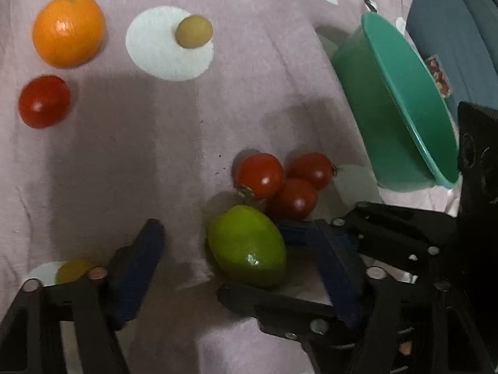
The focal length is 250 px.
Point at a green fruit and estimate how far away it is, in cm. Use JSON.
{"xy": [247, 247], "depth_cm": 11.7}
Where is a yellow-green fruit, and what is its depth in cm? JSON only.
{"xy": [195, 29], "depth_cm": 15.9}
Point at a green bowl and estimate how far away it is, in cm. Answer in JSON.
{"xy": [401, 114], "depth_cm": 15.3}
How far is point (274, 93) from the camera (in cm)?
19.1
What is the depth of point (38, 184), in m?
0.100
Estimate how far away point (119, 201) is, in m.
0.121
